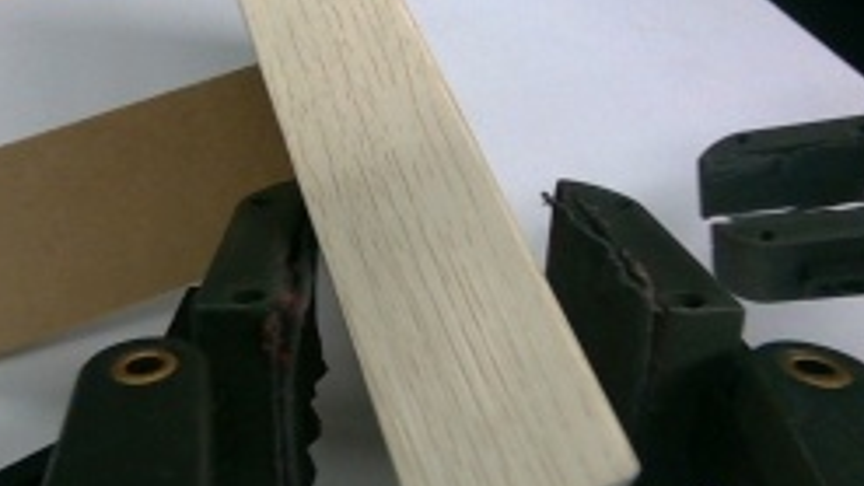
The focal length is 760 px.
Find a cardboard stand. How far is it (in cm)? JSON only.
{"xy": [5, 236], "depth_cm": 23.1}
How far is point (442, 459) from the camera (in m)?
0.070
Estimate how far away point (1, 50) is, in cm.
32.6
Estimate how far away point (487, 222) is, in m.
0.082
